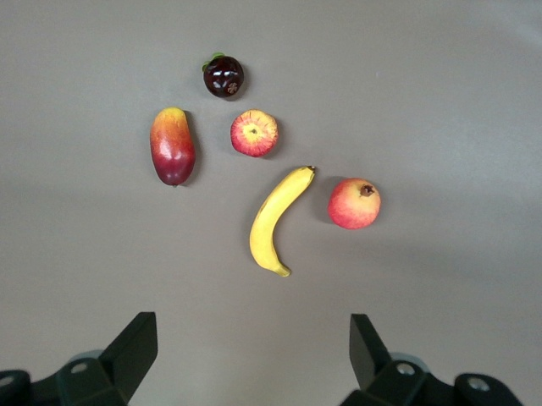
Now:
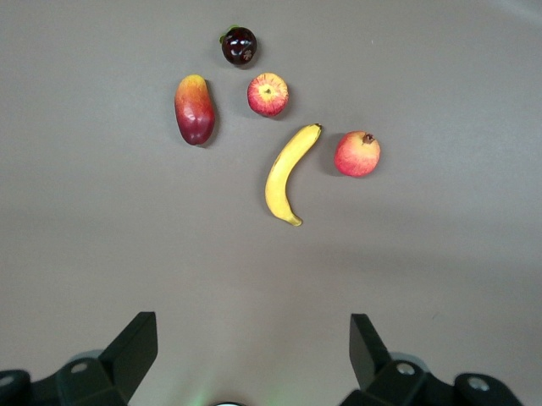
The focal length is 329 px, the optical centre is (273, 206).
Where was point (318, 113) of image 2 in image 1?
[313, 153]
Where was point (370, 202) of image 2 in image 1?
[368, 254]
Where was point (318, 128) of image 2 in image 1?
[310, 171]
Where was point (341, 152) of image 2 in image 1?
[336, 204]
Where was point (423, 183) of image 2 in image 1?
[428, 236]
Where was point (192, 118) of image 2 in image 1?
[168, 157]
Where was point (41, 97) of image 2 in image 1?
[6, 124]
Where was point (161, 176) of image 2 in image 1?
[136, 215]
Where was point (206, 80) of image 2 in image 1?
[186, 113]
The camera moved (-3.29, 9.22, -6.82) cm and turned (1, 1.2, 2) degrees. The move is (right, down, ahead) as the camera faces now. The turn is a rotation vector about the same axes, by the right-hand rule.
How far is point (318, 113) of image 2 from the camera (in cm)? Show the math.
Same point in image 1: (313, 153)
Lens distortion: small
Corrected for the turn = (313, 153) rotated by (-1, -1.2, -2) degrees = (304, 158)
Disparity in y = 158 - 113 = 45 px
Pixels from centre = 158 - 206 = -48 px
Depth = (focal length * move down - pixels from centre * move ahead) / disparity = (329 * 9.22 - (-48) * (-6.82)) / 45 = (3033.38 - 327.36) / 45 = 2706.02 / 45 = 60.1 cm
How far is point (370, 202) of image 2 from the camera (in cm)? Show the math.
Same point in image 1: (368, 254)
Lens distortion: small
Corrected for the turn = (368, 254) rotated by (-1, -1.2, -2) degrees = (363, 256)
Disparity in y = 256 - 202 = 54 px
Pixels from centre = 256 - 206 = 50 px
Depth = (focal length * move down - pixels from centre * move ahead) / disparity = (329 * 9.22 - 50 * (-6.82)) / 54 = (3033.38 - (-341)) / 54 = 3374.38 / 54 = 62.5 cm
